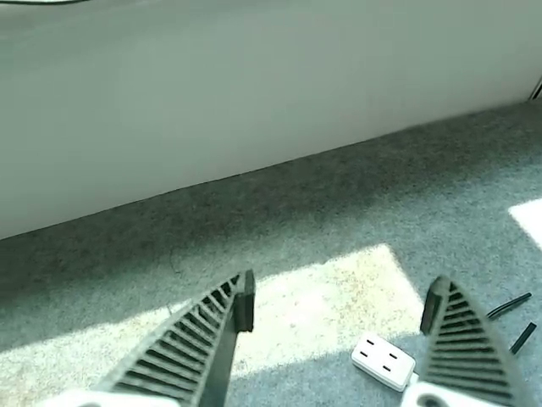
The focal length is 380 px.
<question>is the white outlet block @ (383, 360) thinner than 7 cm across
Reply YES or NO.</question>
<answer>YES</answer>
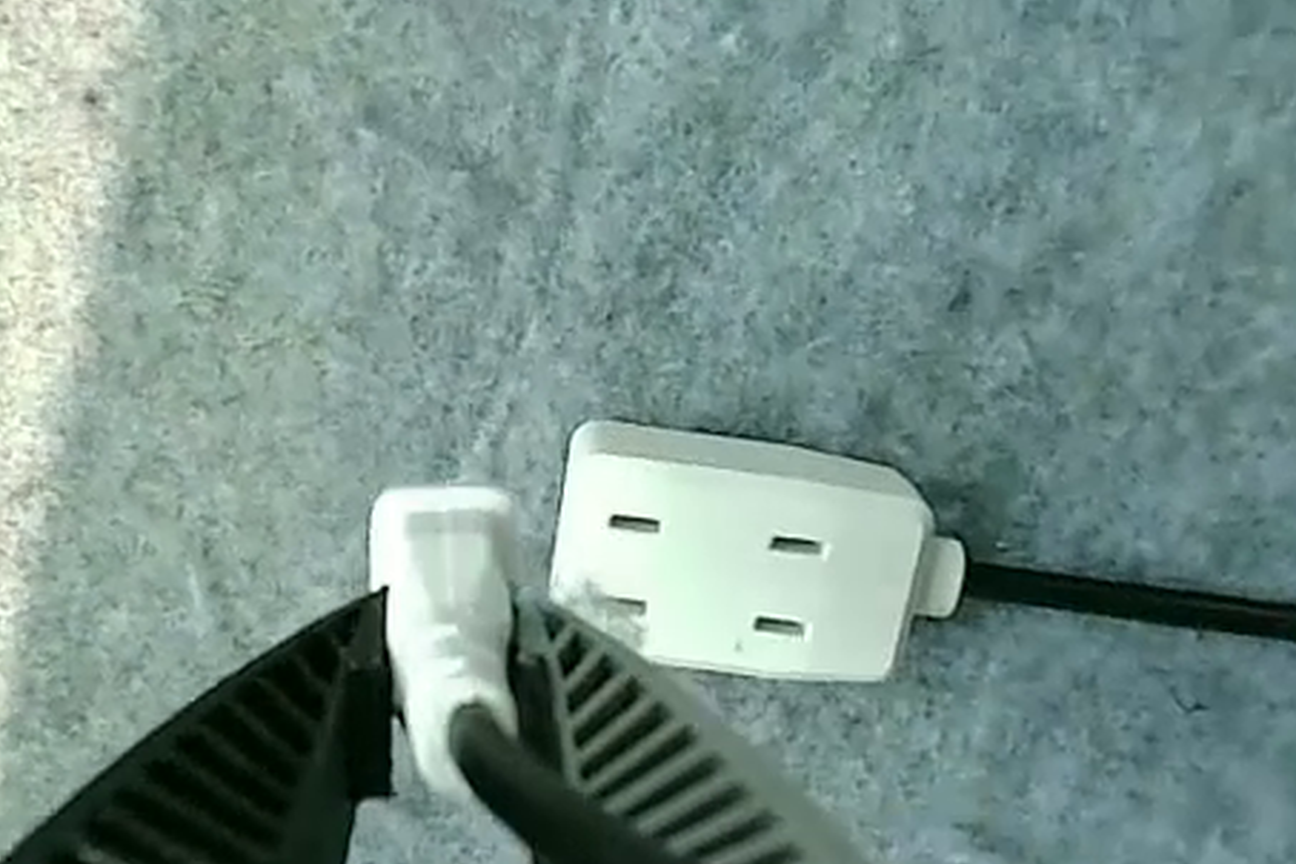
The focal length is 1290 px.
<question>is the white outlet socket @ (742, 550) thinner than 2 cm across
Reply YES or NO.</question>
<answer>NO</answer>
